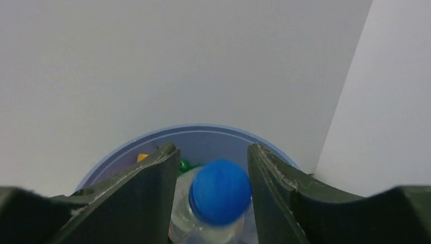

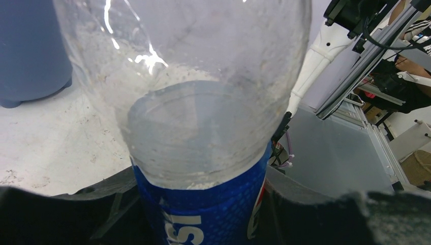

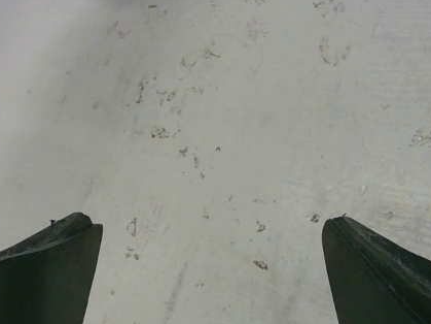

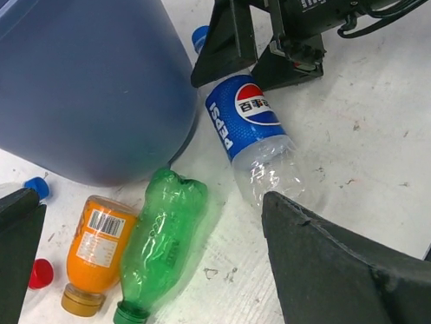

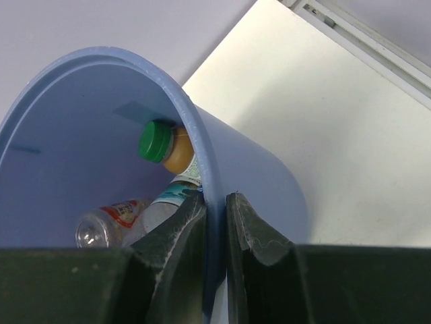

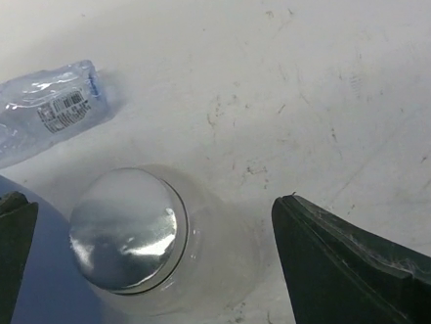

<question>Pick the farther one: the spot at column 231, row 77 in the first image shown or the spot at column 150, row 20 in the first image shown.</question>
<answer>The spot at column 231, row 77 in the first image shown</answer>
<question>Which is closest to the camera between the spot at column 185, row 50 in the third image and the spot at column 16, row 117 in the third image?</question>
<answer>The spot at column 185, row 50 in the third image</answer>
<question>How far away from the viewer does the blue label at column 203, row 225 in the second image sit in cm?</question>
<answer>5.2 cm</answer>
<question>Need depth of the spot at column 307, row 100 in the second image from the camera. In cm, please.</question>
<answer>81.9 cm</answer>
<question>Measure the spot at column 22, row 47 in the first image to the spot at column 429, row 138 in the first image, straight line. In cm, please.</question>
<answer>58.4 cm</answer>
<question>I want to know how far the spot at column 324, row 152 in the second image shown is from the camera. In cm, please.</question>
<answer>68.2 cm</answer>
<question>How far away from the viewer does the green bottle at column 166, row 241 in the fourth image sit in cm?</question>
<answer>35.5 cm</answer>
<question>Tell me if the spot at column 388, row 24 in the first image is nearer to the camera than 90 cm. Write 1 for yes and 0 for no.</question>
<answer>1</answer>
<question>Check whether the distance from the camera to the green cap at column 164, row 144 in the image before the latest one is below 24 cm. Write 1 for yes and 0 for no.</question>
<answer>0</answer>
